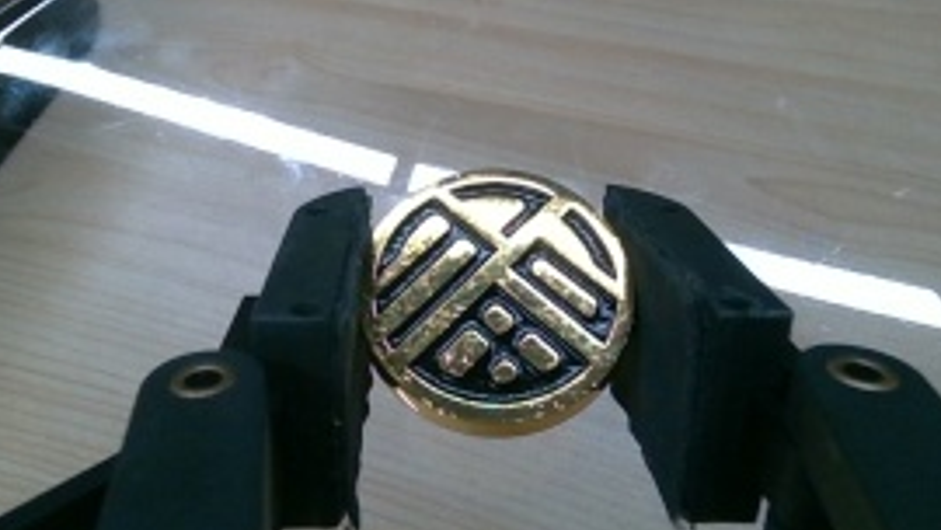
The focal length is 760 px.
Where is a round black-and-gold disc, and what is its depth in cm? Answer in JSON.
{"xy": [500, 301], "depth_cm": 9.0}
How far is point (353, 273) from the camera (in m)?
0.082
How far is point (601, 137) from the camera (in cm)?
23.5
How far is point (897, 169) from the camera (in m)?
0.221
